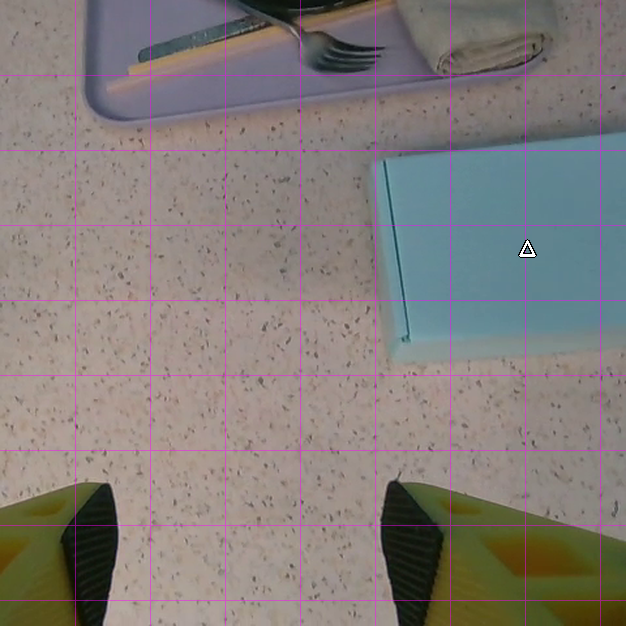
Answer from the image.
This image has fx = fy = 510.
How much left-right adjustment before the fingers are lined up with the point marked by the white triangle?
Best guess: 140mm right.
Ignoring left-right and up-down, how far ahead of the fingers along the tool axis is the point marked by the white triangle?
The point marked by the white triangle is 174mm ahead.
